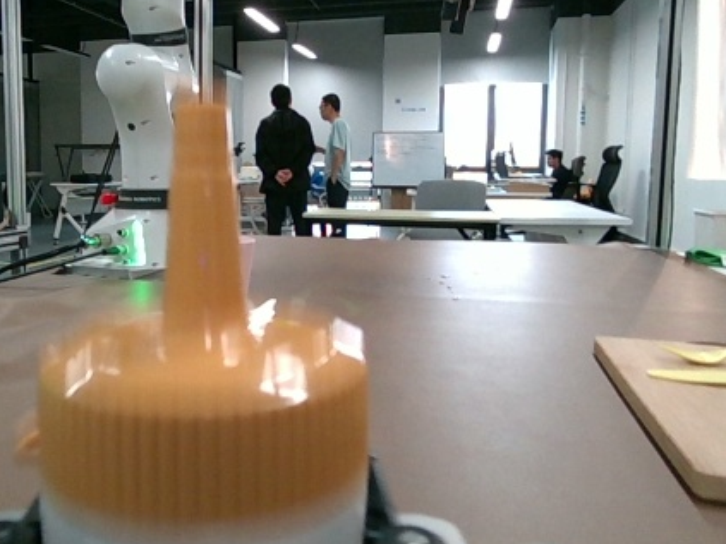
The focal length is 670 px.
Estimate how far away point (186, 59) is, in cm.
117.8
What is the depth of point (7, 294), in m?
0.98
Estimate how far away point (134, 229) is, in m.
1.15
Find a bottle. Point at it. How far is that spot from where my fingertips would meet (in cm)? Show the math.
Where the fingertips would meet: pixel (226, 476), depth ~ 16.4 cm
Bottle: pixel (206, 429), depth ~ 8.6 cm
Ahead = object depth - fingertip depth = 8.6 - 16.4 = -7.8 cm
Right of the fingertips ~ 0.3 cm
Down from the fingertips ~ -3.4 cm
Straight-line distance = sqrt(ahead**2 + right**2 + down**2) = sqrt((-7.8)**2 + 0.3**2 + (-3.4)**2) = 8.5 cm
